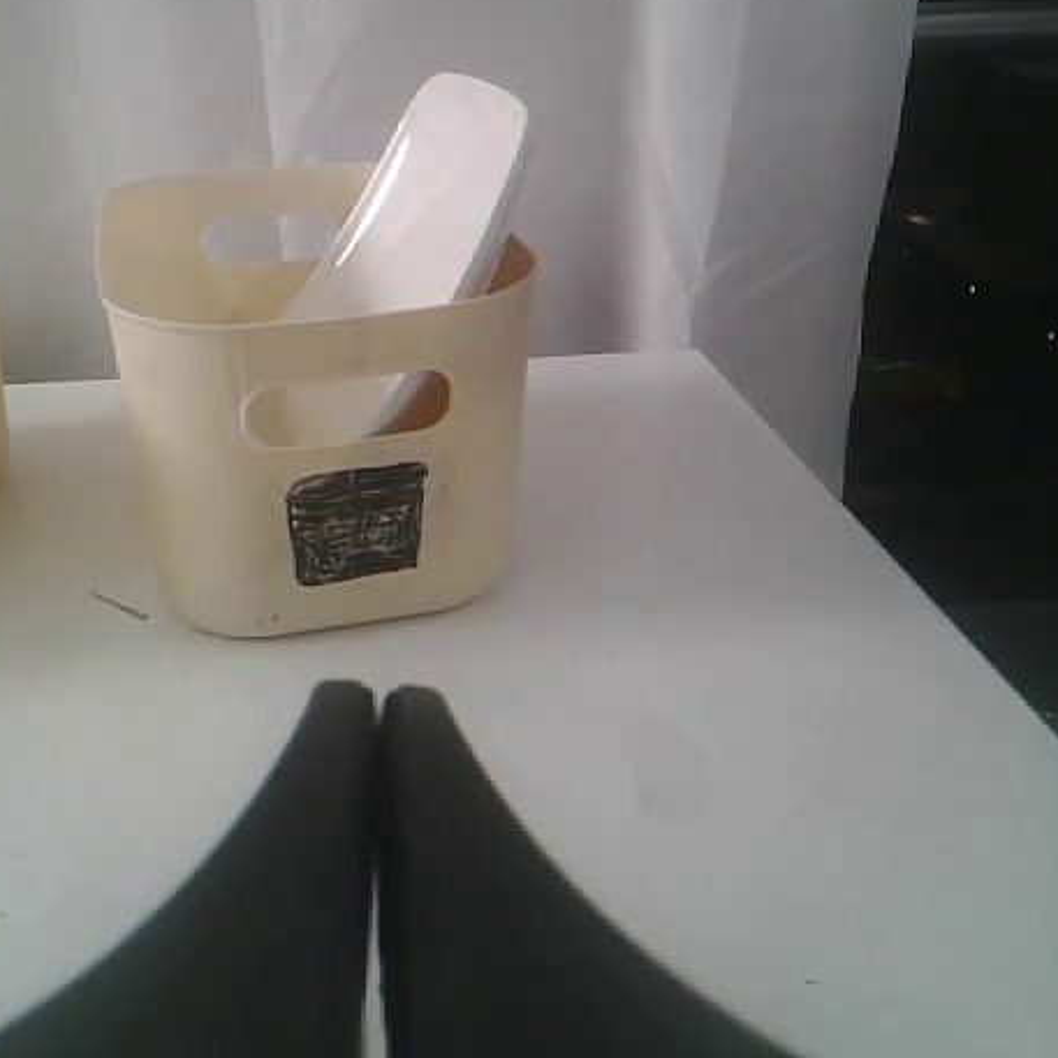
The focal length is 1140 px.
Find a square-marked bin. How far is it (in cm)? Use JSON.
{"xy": [283, 531], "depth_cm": 44.0}
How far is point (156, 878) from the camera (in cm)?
35.6
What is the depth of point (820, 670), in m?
0.433
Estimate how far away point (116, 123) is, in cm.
71.5
